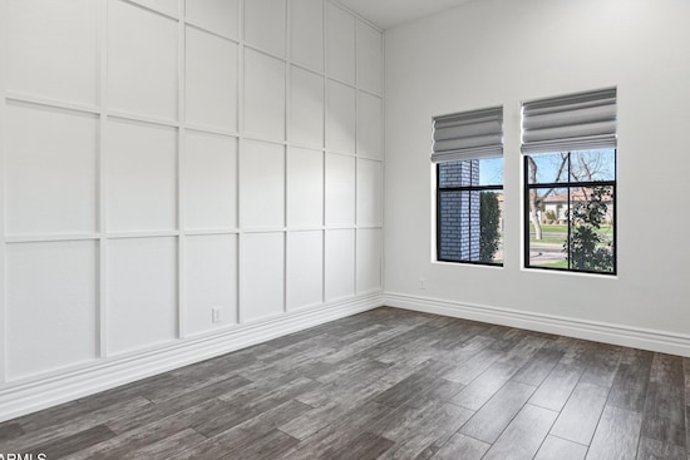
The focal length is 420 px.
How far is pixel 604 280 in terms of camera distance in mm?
3657

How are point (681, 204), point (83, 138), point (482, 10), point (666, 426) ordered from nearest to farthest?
point (666, 426) < point (83, 138) < point (681, 204) < point (482, 10)

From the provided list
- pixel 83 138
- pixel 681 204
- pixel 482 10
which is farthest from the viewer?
pixel 482 10

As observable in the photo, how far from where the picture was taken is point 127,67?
2869 mm

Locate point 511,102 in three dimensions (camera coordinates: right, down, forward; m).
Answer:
(1.68, -1.29, 4.14)

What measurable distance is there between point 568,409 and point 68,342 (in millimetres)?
3012

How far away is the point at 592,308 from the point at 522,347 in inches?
31.5

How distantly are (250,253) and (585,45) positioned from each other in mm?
3529

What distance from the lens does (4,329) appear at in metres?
2.41

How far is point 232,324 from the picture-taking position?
11.7 ft

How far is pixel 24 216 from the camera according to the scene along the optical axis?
8.12 feet

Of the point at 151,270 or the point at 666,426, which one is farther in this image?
the point at 151,270

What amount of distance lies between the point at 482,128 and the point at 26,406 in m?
4.30

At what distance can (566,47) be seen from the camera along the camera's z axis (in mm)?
3786

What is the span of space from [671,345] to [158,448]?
3.75m

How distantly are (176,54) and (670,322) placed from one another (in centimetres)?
442

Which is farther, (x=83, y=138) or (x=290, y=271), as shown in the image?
(x=290, y=271)

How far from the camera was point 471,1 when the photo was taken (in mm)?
4393

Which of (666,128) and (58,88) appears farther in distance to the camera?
(666,128)

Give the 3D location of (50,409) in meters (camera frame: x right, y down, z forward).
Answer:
(-1.70, 1.04, 2.54)

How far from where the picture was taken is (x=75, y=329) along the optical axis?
2.69 meters

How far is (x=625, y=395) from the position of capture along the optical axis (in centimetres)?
260

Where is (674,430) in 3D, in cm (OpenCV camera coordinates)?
(171, 104, 217)
